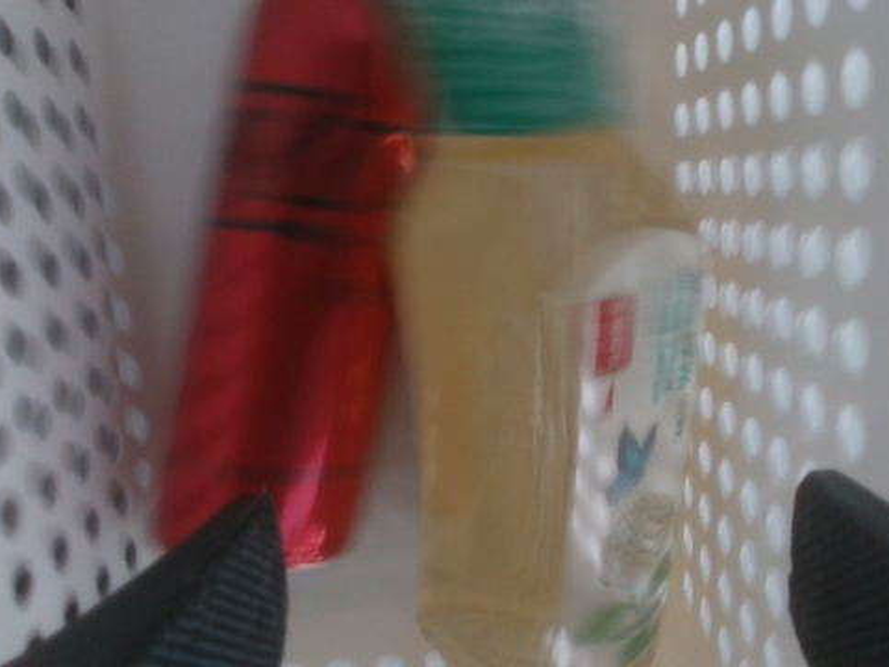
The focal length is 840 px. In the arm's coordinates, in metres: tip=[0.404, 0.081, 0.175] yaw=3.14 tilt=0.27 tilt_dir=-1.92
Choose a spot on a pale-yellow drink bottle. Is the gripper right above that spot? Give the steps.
Pale-yellow drink bottle: pixel (526, 388)
Spot straight below the gripper: (515, 461)
Error right in the picture ≈ 0.003 m
Error up in the picture ≈ 0.015 m
Picture right, in the arm's axes = (cos(yaw), sin(yaw)) = (cos(3.14), sin(3.14)) = (-1.000, 0.002)
Picture up, in the arm's axes = (-sin(yaw), cos(yaw)) = (-0.002, -1.000)
Move = error right × picture right + error up × picture up = 0.003 × (-1.000, 0.002) + 0.015 × (-0.002, -1.000) = (-0.003, -0.015) m
New position = tip + move = (0.404, 0.081) + (-0.003, -0.015) = (0.401, 0.066) m
Length of the move = √((-0.003)² + (-0.015)²) = 0.015 m
Lined up (within 0.02 m)? 0.015 < 0.02, so yes
